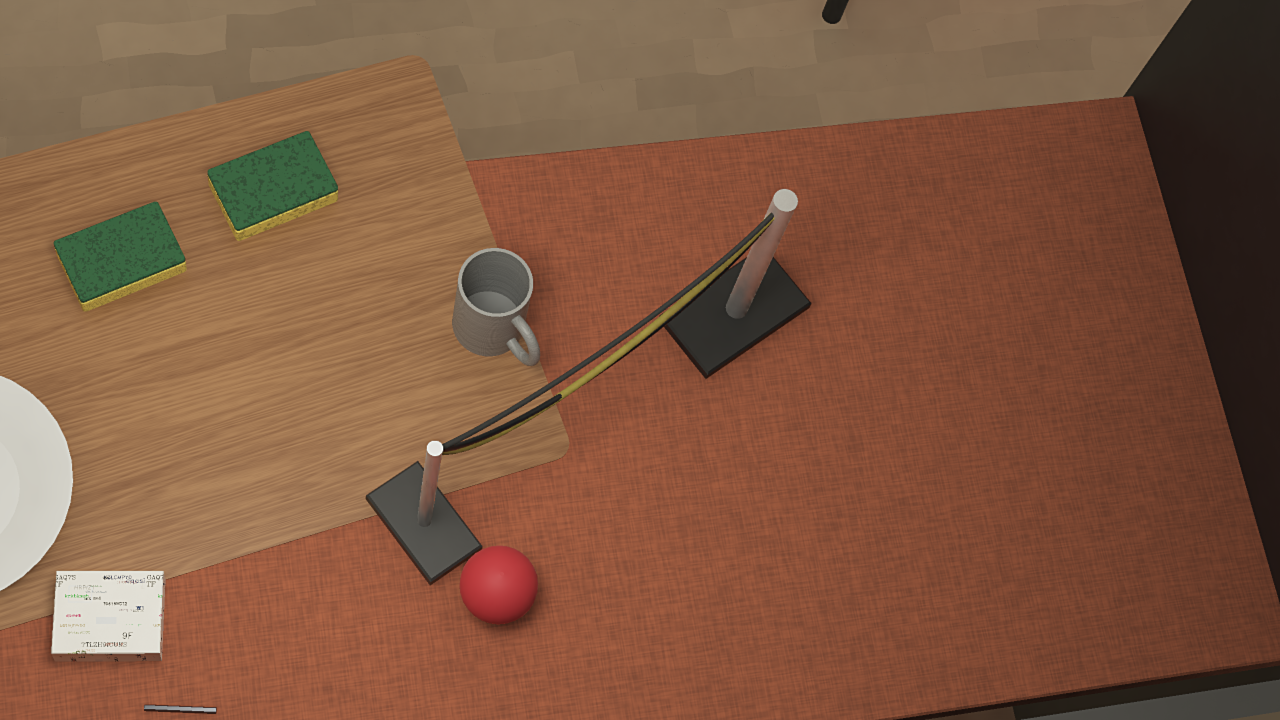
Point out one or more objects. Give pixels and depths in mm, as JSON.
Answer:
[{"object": "ball", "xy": [498, 584], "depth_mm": 1806}, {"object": "sponge", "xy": [120, 256], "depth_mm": 1909}]

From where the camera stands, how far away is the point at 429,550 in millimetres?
1860

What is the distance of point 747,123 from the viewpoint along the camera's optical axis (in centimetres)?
295.2

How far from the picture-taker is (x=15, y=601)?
1810mm

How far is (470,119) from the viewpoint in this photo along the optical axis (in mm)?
2897

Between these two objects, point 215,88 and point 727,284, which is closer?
point 727,284

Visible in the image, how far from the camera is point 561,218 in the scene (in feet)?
6.604

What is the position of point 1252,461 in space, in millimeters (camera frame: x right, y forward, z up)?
(562, 1988, -93)

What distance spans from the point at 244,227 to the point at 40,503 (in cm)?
30.3

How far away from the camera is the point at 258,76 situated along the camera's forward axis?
9.440 ft

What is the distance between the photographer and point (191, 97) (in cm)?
285.2

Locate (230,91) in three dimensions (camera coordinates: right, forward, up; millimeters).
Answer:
(-541, 2863, 355)

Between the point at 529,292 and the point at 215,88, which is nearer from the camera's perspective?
the point at 529,292

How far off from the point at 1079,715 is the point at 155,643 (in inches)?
31.42

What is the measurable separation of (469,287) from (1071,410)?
56.9 centimetres

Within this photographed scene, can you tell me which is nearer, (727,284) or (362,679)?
(362,679)

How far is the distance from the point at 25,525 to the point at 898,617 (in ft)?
2.483

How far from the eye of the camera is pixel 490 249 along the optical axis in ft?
6.195
